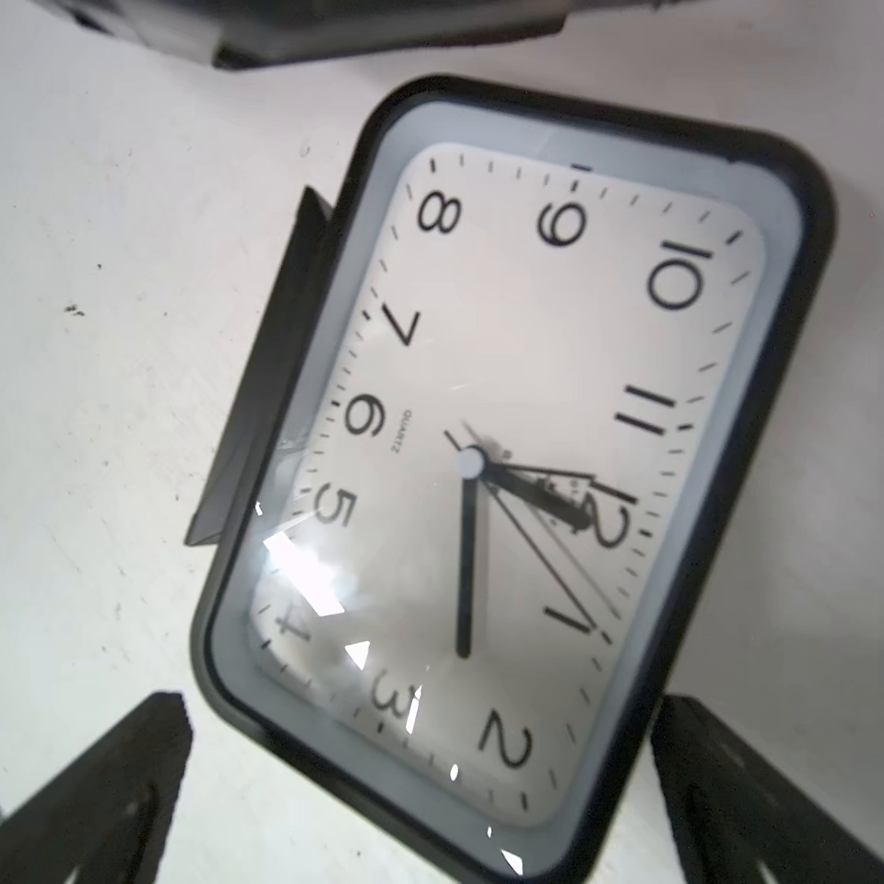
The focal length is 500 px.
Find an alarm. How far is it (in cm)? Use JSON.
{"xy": [551, 283], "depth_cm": 10.9}
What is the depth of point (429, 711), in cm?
11.1
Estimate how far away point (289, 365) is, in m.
0.124
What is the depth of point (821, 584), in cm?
11.7
